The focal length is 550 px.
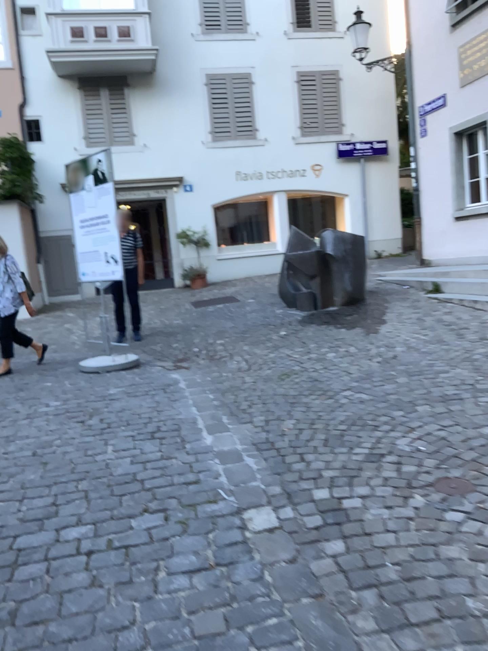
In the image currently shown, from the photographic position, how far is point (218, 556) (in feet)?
7.21

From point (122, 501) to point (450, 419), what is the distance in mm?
1984

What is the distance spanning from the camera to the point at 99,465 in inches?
126

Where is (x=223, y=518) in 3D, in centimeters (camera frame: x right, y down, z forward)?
(-9, 92, 250)

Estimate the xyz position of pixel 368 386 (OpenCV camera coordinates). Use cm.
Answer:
(97, 53, 422)

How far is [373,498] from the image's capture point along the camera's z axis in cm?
250

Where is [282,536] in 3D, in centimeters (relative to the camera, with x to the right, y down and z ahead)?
(17, 92, 230)

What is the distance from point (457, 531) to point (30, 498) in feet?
6.81

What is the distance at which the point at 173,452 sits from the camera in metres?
3.32

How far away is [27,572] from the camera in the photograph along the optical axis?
222cm

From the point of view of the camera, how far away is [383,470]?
2.77 m

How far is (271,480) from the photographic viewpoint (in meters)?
2.83

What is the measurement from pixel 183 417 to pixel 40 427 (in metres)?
1.04

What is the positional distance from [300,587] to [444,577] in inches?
20.0

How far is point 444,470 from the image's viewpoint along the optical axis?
2689mm

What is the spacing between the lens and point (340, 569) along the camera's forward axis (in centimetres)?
203

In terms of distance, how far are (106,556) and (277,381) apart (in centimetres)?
261
